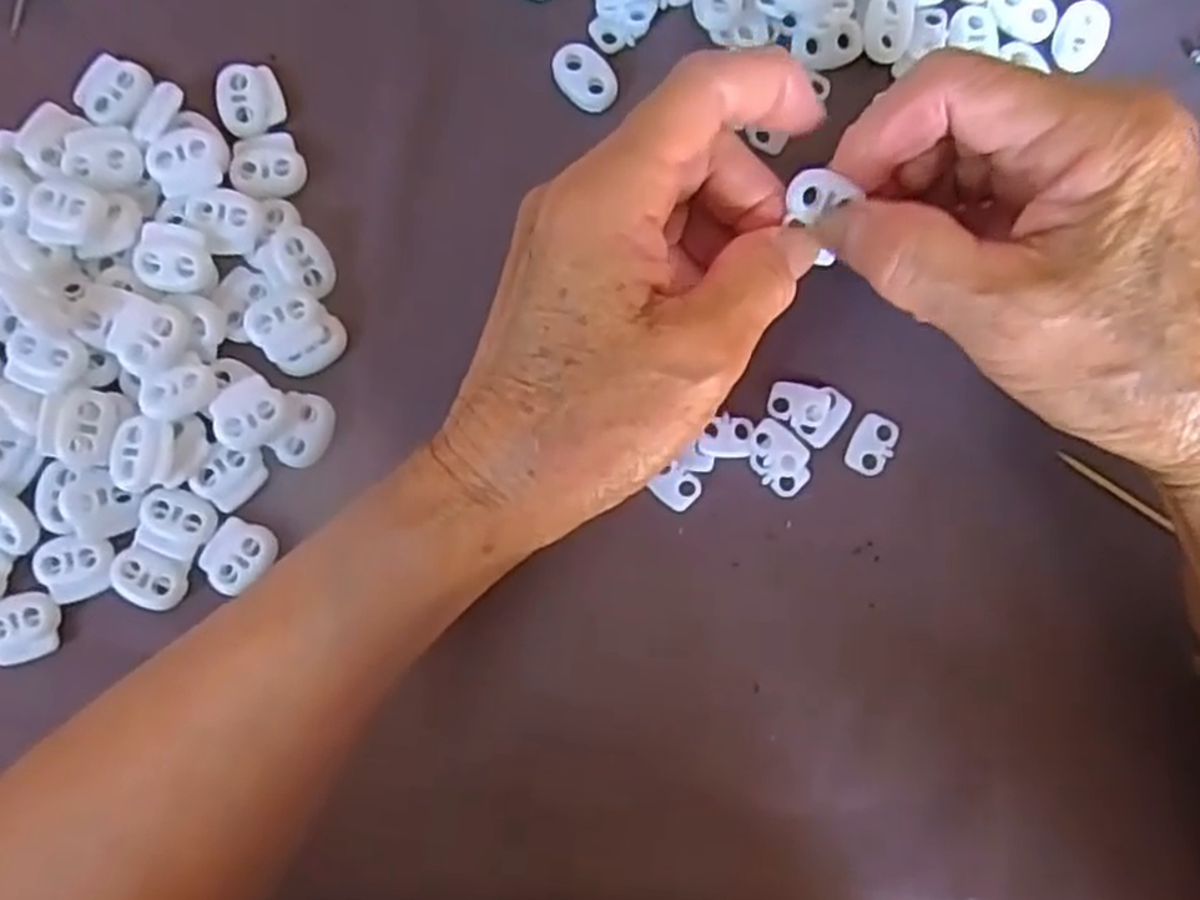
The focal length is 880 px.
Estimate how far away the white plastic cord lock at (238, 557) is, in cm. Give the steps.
Opposite edges: (267, 528), (210, 585)
Real size ≈ 2.4 cm
Apparent size = √((267 - 210)² + (585 - 528)²) = 81 px
Distance = focal length × real size / apparent size = 880 × 2.4 / 81 = 26.1 cm
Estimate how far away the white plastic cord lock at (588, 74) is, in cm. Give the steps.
Opposite edges: (557, 50), (612, 104)
Real size ≈ 2.4 cm
Apparent size = √((612 - 557)² + (104 - 50)²) = 77 px
Distance = focal length × real size / apparent size = 880 × 2.4 / 77 = 27.4 cm
